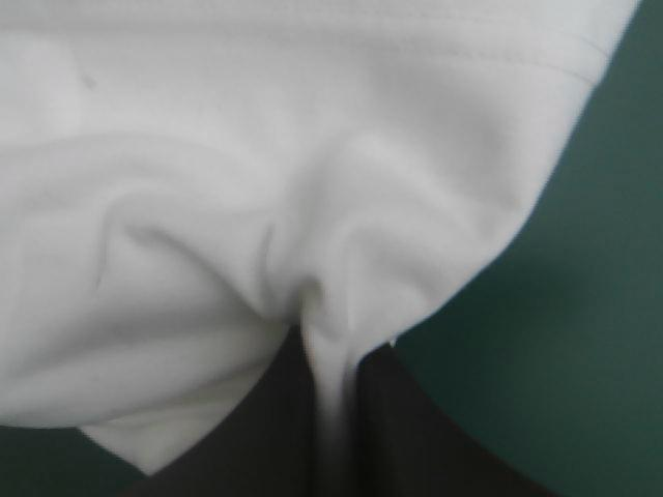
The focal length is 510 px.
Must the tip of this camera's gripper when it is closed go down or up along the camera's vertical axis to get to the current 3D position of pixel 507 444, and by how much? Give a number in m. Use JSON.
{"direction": "down", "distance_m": 0.032}

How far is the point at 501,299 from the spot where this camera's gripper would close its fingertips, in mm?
52

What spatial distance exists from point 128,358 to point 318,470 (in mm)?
55

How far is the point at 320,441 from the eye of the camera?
9.6 cm

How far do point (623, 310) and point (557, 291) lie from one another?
0.056ft

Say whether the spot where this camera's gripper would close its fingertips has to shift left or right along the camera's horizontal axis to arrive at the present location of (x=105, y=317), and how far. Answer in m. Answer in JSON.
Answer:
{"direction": "left", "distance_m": 0.054}

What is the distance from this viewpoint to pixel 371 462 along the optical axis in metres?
0.075

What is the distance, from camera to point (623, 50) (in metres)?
0.129

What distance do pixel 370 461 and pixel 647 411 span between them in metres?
0.103

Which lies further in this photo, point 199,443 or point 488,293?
point 488,293

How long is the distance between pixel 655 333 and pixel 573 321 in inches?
0.81

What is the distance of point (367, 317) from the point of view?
10.7 cm

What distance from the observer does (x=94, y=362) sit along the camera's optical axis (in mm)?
122

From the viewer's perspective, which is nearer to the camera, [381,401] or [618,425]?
[381,401]

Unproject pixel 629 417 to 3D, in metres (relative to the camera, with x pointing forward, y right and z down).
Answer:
(0.141, 0.082, 0.053)

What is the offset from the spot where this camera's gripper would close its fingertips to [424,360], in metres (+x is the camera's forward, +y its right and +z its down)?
(0.028, 0.026, 0.008)

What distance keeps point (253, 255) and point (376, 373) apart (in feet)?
0.132

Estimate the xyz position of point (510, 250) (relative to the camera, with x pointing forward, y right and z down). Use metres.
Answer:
(0.141, 0.049, 0.007)

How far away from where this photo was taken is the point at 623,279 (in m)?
0.136

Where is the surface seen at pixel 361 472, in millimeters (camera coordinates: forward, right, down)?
(92, 5, 44)

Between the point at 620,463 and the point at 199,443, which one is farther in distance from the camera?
the point at 620,463

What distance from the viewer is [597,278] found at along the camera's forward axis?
138 millimetres

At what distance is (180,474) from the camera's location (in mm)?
63

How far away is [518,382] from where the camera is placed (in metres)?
0.146

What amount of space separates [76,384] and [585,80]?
144mm
